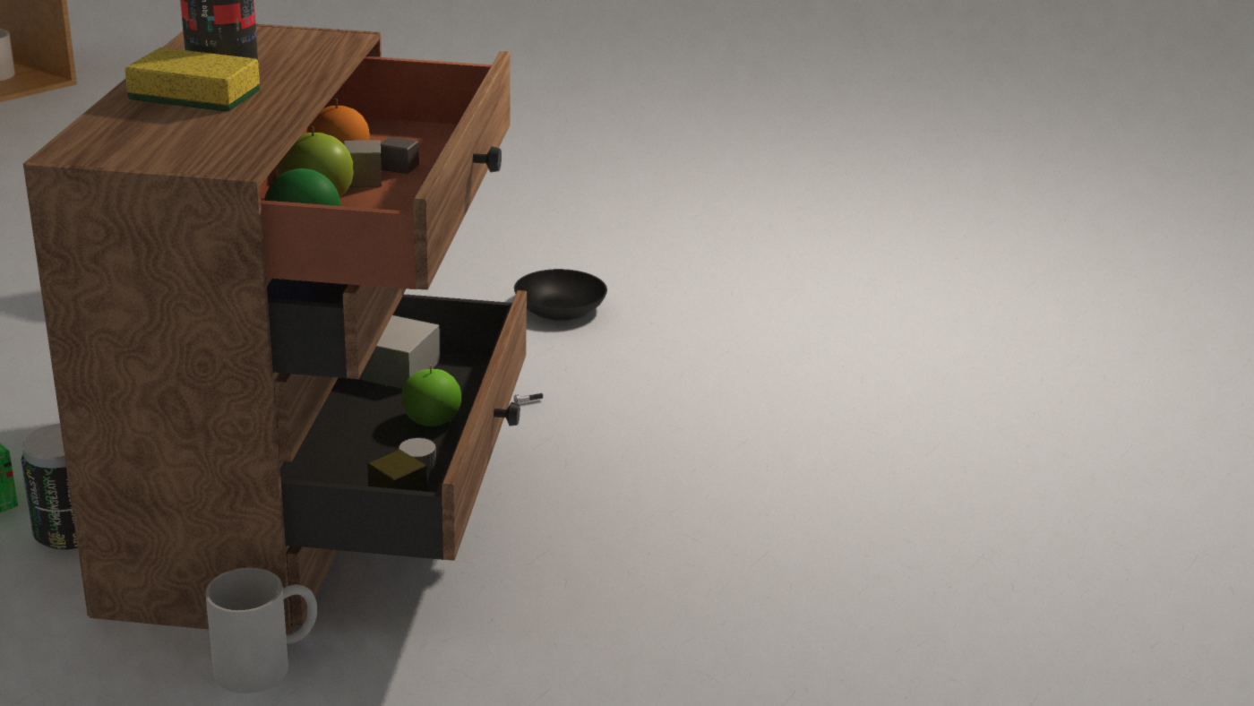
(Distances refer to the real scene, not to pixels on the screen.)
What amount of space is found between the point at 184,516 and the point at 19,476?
428 millimetres

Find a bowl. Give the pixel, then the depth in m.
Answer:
[562, 293], 2.500 m

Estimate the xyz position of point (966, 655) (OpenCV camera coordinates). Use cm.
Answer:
(36.2, 32.3, 176.5)

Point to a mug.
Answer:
(254, 632)

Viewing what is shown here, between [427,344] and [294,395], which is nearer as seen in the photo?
[294,395]

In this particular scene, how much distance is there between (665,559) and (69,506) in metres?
0.67

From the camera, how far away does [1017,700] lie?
1702mm

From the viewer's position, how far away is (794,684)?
1712 millimetres

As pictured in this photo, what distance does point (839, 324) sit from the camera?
245.7cm

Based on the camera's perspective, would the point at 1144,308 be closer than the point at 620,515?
No

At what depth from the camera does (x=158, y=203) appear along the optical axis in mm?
1532

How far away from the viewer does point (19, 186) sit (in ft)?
9.23

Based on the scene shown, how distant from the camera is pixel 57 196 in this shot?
1.54 meters

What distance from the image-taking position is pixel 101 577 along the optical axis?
5.711 ft

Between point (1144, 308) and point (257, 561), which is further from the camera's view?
point (1144, 308)

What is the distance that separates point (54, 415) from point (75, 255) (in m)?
0.64

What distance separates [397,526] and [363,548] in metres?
0.05

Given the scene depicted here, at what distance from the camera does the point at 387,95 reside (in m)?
1.95

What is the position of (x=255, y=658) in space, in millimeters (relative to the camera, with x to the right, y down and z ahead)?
(-371, 306, 1651)
